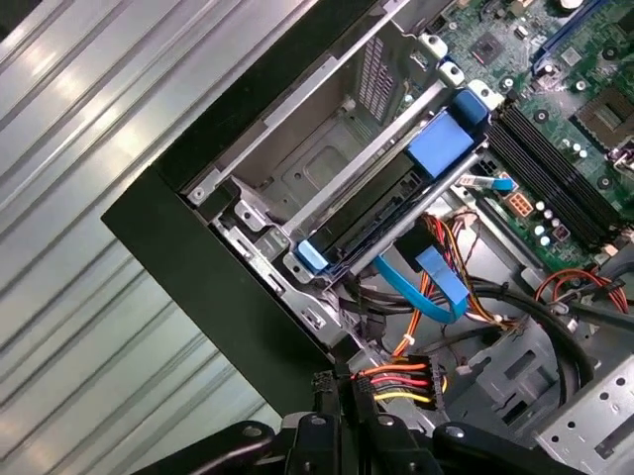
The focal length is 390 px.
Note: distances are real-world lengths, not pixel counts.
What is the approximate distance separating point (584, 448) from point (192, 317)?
0.20 meters

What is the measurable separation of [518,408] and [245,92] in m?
0.33

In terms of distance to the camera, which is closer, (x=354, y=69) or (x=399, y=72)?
(x=399, y=72)

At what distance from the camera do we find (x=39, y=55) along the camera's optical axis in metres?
0.36

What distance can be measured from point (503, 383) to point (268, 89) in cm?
26.1

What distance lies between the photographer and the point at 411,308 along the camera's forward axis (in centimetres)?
28.0

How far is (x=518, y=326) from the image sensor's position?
28.6 centimetres

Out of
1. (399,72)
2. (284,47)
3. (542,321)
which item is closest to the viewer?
(284,47)

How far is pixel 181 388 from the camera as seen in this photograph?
0.36 m

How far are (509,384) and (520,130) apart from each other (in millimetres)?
204

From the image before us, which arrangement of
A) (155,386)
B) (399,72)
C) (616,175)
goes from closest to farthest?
1. (399,72)
2. (616,175)
3. (155,386)

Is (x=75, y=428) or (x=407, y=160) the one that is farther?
(x=75, y=428)

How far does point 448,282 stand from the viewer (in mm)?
156

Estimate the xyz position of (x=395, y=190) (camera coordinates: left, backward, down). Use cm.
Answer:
(-4.0, -19.8, -2.6)

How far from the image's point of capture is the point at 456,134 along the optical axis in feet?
0.63

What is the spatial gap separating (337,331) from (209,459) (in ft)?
0.33

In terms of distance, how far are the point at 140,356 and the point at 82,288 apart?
8.5 cm

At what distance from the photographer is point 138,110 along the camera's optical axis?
363 mm

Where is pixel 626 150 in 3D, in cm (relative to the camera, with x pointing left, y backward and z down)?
(-25.8, -32.2, -7.6)

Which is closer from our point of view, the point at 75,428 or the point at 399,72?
the point at 399,72

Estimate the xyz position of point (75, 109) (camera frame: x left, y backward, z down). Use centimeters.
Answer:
(22.7, -36.5, -12.5)

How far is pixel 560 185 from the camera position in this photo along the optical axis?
1.064ft

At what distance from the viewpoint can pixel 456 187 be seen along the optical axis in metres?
0.34
